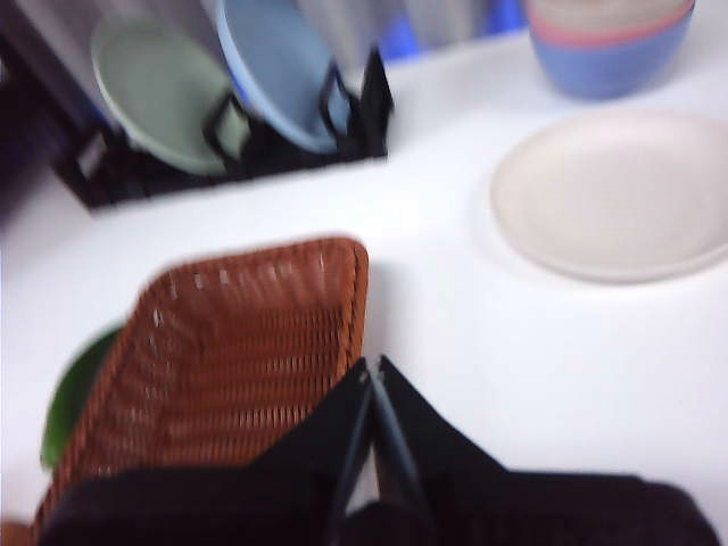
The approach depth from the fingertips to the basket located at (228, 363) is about 25.0 centimetres.
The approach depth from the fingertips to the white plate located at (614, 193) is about 31.5 centimetres.
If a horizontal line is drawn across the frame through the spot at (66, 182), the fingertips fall below it.
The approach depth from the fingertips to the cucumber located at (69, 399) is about 20.3 centimetres.
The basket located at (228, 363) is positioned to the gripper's left.
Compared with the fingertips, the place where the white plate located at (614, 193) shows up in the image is higher.
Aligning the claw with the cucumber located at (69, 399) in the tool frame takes 22.1 centimetres to the left and 15.2 centimetres down.
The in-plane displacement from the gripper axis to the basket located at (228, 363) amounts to 11.8 centimetres to the left and 15.0 centimetres down.
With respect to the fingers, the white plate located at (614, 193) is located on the right.
